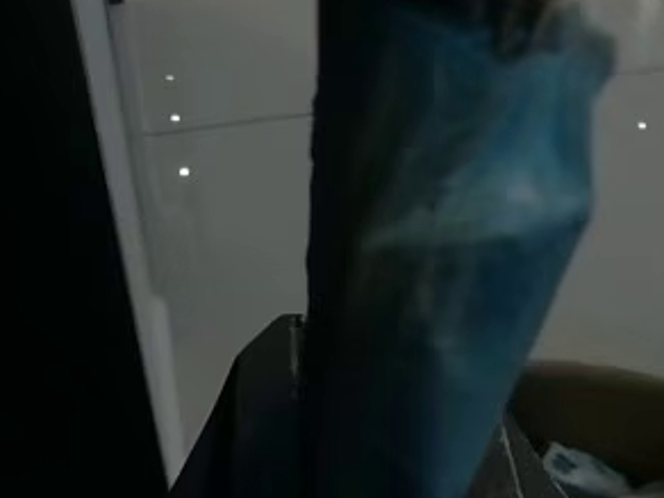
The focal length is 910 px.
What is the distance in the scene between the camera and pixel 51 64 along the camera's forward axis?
30.4cm

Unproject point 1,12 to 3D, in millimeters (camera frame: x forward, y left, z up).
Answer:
(285, 106, 76)

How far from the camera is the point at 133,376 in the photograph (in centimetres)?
42.3

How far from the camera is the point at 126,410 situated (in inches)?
17.21

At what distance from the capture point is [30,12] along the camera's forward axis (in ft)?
0.948

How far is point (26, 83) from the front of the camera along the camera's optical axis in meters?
0.305

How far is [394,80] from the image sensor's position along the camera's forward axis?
55 millimetres

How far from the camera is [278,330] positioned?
9.1cm

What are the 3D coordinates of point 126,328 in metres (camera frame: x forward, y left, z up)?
(0.400, 0.092, -0.036)

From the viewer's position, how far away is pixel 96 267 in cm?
37.0

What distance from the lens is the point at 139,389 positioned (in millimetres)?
431

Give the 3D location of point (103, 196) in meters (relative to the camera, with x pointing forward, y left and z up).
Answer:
(0.347, 0.089, 0.020)
